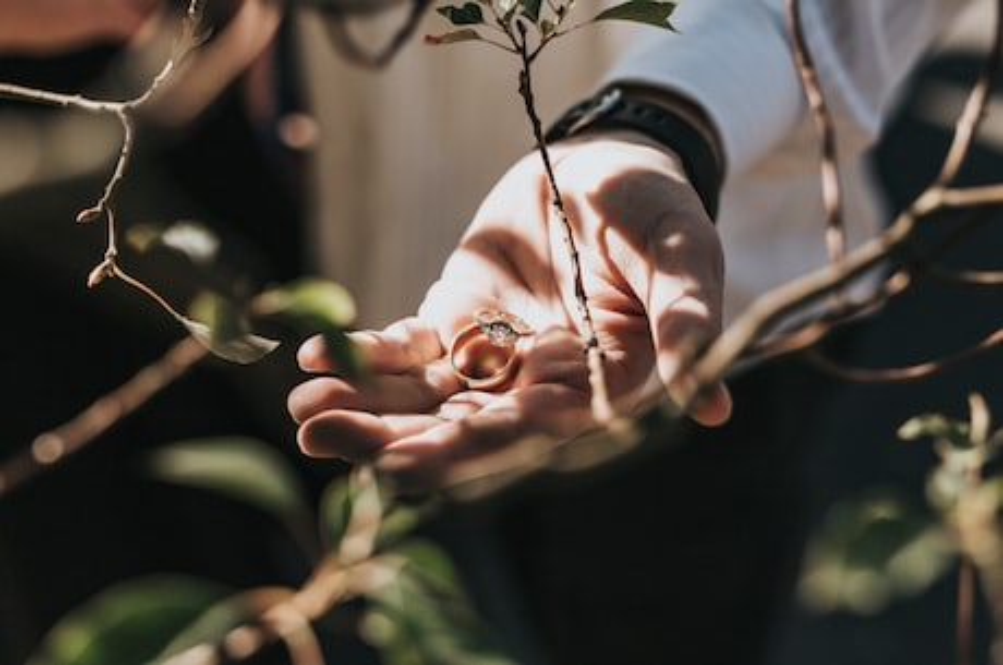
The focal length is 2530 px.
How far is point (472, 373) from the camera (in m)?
0.817
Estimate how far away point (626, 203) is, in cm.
84.1
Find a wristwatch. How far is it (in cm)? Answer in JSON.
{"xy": [650, 127], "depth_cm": 92.8}
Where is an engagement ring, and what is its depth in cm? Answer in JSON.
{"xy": [487, 349], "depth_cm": 82.9}
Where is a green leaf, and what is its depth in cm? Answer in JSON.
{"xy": [236, 474], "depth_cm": 72.3}
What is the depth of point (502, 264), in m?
0.879
